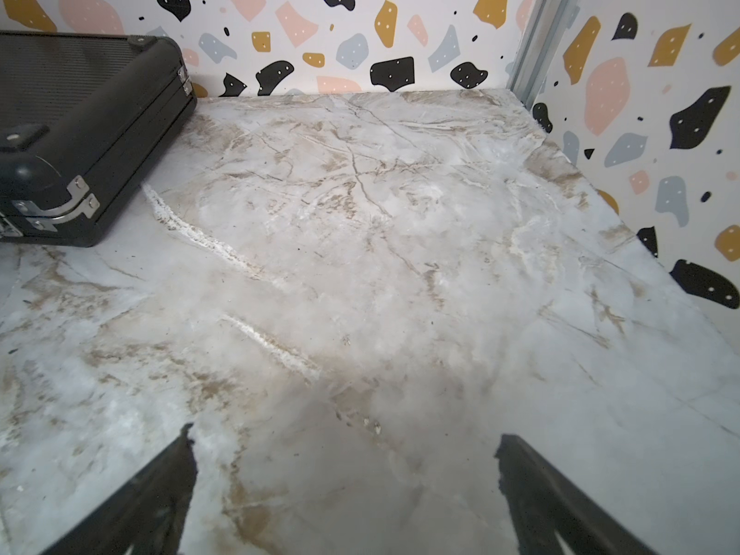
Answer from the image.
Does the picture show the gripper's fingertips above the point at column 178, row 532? Yes
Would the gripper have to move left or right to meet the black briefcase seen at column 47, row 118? Left
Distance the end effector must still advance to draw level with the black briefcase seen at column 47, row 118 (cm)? 16 centimetres
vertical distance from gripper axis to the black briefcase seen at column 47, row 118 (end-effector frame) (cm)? 8 centimetres up
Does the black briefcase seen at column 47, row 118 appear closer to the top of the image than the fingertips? Yes
